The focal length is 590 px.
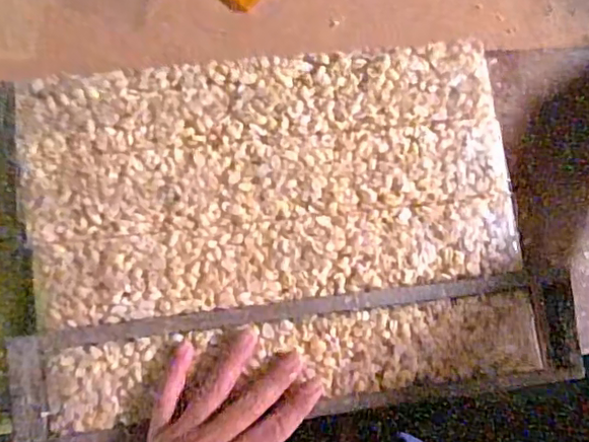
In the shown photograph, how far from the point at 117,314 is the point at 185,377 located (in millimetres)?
70

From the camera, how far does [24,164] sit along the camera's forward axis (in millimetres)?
471

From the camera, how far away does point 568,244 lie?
1.553ft

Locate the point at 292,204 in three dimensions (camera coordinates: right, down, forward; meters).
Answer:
(0.000, -0.013, 0.456)

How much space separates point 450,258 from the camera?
0.443 m

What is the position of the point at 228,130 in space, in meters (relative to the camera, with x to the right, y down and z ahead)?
(-0.049, -0.070, 0.460)

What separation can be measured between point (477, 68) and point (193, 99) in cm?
22.7

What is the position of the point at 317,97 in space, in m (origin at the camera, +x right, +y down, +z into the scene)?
(0.020, -0.096, 0.459)

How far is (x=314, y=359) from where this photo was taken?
0.442 metres

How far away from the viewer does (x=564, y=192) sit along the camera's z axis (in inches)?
18.77

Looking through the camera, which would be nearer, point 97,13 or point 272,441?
point 272,441

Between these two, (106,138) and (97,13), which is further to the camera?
(97,13)

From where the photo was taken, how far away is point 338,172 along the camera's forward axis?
0.455 m

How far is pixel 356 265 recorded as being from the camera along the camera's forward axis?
448 mm

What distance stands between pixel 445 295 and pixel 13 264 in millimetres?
343

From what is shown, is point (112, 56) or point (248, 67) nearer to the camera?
point (248, 67)

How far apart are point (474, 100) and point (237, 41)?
0.211 metres

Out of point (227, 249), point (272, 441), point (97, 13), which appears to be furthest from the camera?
point (97, 13)

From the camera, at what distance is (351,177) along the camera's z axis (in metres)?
0.454

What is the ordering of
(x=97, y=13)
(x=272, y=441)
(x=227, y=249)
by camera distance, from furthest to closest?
(x=97, y=13) → (x=227, y=249) → (x=272, y=441)

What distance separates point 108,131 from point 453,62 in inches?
10.76

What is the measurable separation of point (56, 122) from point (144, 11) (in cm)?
12.3

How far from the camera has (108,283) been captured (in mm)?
454
